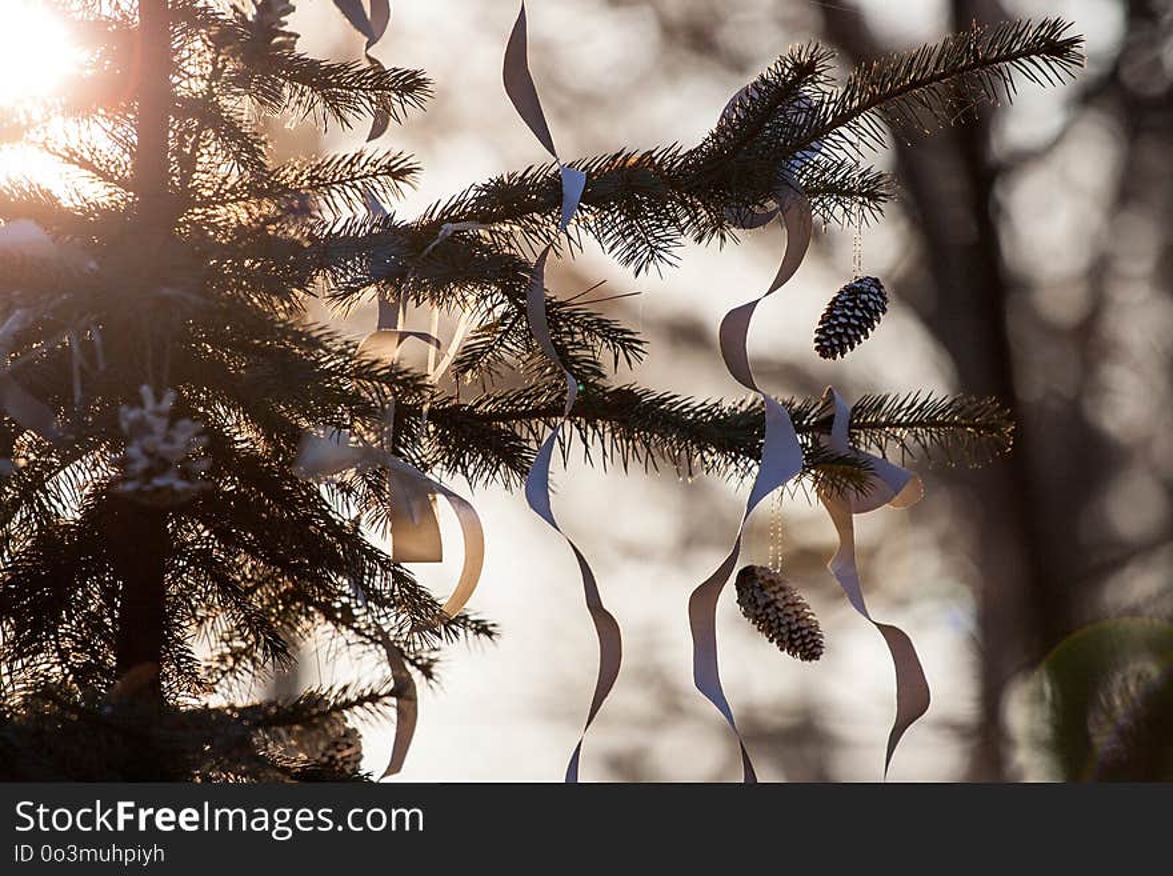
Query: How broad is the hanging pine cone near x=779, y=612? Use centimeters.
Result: About 3.2 centimeters.
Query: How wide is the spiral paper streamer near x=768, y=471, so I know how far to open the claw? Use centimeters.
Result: About 2.2 centimeters.
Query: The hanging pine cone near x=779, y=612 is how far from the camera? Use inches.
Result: About 36.8 inches.
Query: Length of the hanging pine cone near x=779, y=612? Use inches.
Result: About 2.6 inches.
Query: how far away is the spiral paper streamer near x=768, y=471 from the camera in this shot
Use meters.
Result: About 0.858 meters.
